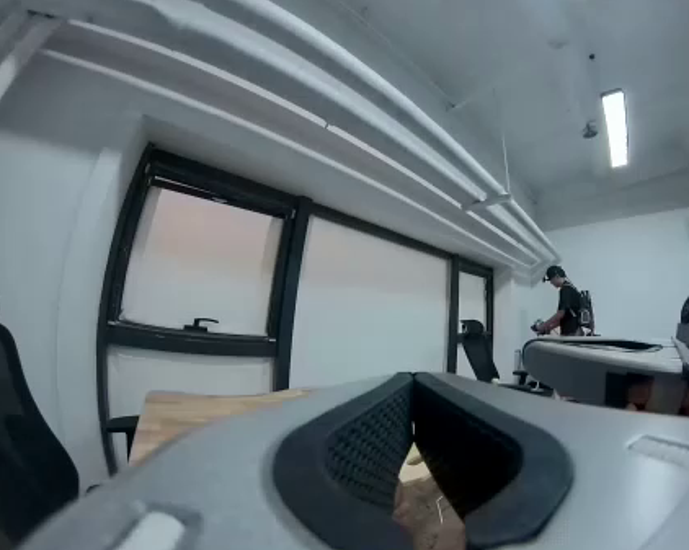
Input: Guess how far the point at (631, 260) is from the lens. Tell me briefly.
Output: The estimated depth of the point at (631, 260) from the camera is 1.98m.
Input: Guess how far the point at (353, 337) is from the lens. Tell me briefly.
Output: The estimated depth of the point at (353, 337) from the camera is 1.78m.
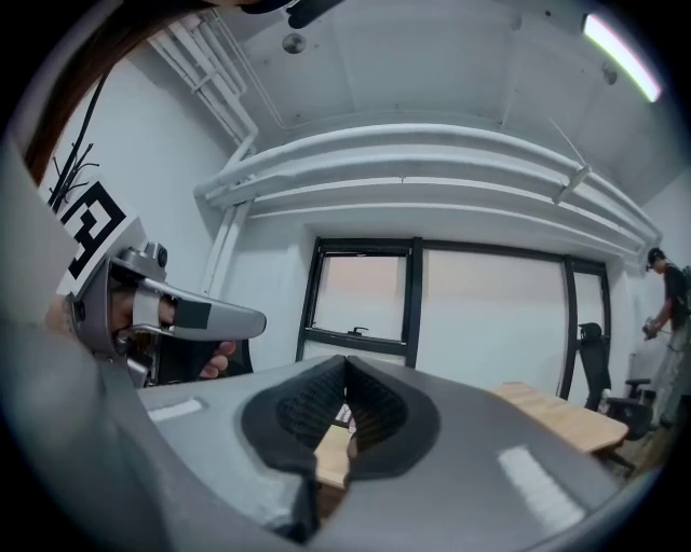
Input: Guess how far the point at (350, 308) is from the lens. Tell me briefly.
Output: The estimated depth of the point at (350, 308) from the camera is 1.41m.
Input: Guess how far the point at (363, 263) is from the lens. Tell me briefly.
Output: The estimated depth of the point at (363, 263) from the camera is 1.48m.
